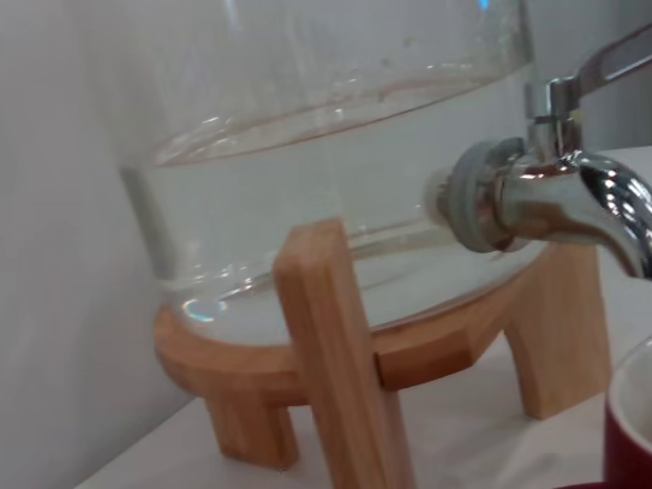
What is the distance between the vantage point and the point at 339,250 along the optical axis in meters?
0.183

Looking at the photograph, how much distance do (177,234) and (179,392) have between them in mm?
215

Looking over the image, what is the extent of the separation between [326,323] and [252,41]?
8.5cm

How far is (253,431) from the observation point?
1.111 feet

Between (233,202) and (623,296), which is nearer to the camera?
(233,202)

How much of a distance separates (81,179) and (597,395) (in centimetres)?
26.8

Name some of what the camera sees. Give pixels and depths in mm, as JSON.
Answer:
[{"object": "faucet", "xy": [576, 191], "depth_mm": 191}]

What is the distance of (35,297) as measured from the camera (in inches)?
13.97

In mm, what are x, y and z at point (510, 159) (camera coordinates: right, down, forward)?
(51, -23, 203)

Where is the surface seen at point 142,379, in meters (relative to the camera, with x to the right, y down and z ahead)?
(-0.102, 0.075, 0.404)

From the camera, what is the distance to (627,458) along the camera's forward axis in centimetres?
17.3

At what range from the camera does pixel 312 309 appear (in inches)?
6.73

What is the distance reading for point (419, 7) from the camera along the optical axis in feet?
0.653

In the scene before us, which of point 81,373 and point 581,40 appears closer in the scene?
point 81,373

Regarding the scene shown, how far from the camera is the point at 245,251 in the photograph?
22.1 centimetres

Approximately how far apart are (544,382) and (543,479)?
43 mm

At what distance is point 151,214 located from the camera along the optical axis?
0.771 feet

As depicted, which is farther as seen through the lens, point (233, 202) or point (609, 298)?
point (609, 298)
